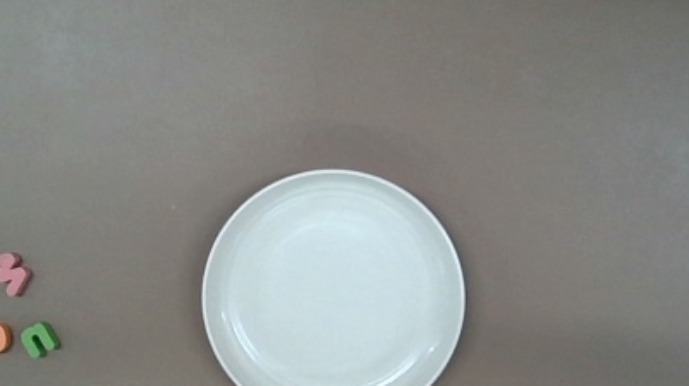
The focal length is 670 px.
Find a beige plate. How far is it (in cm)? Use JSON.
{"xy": [334, 297], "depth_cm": 51.9}
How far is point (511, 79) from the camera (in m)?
0.495
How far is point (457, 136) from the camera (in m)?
0.502
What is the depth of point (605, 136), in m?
0.498
